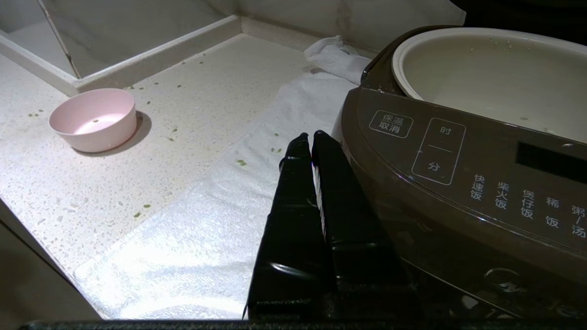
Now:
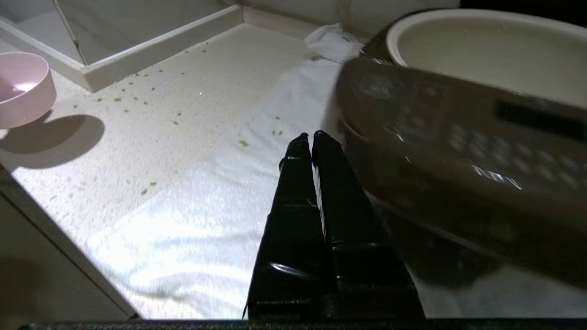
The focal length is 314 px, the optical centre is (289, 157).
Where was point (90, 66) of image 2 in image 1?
[83, 79]
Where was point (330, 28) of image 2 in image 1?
[330, 41]
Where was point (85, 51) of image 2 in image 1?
[78, 64]
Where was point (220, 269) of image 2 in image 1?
[216, 302]
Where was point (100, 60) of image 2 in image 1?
[94, 73]
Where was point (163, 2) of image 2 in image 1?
[159, 13]
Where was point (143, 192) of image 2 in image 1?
[136, 215]
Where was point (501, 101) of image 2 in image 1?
[525, 144]
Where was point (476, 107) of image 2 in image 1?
[494, 148]
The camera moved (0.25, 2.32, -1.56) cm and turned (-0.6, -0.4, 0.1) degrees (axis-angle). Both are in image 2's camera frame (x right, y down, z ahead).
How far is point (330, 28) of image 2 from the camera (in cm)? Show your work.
In image 1: (330, 41)
Lens distortion: small
Without the rotation = (330, 41) rotated by (0.6, 0.4, -0.1) degrees = (332, 37)
Parallax in y = 37 − 28 = 9 px, too small to triangulate
Estimated depth ≈ 62.4 cm
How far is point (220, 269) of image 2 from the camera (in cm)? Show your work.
In image 1: (216, 302)
Lens distortion: small
Without the rotation = (216, 302) rotated by (0.6, 0.4, -0.1) degrees = (219, 298)
Parallax in y = 298 − 269 = 29 px
Pixels from centre = 298 − 157 = 141 px
Depth = (focal length × move down − pixels from centre × move ahead) ÷ parallax = (314 × 2.32 − 141 × (-1.56)) ÷ 29 = (728.48 − (-219.96)) ÷ 29 = 948.44 ÷ 29 = 32.7 cm
